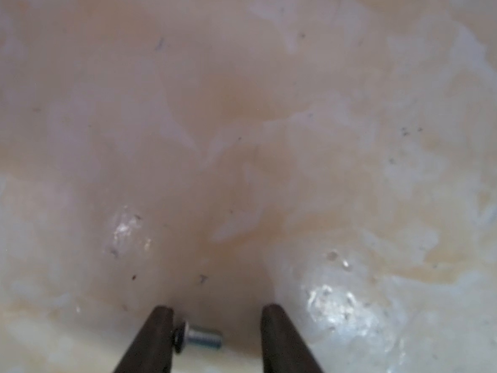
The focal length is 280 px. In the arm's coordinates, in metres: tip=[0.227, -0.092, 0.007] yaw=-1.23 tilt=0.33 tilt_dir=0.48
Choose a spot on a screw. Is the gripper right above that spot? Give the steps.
Screw: pixel (190, 335)
Spot straight below the gripper: (213, 316)
Offset right in the picture ~ -0.009 m
Offset up in the picture ~ -0.007 m
Picture right, in the arm's axes = (cos(yaw), sin(yaw)) = (cos(-1.23), sin(-1.23)) = (0.334, -0.942)
Picture up, in the arm's axes = (-sin(yaw), cos(yaw)) = (0.942, 0.334)
Move = offset right * picture right + offset up * picture up = -0.009 * (0.334, -0.942) + (-0.007) * (0.942, 0.334) = (-0.010, 0.006) m
Target = tip + move = (0.227, -0.092) + (-0.010, 0.006) = (0.217, -0.086) m
Length of the move = sqrt((-0.010)**2 + 0.006**2) = 0.012 m
Lined up (within 0.02 m)? 0.012 < 0.02, so yes
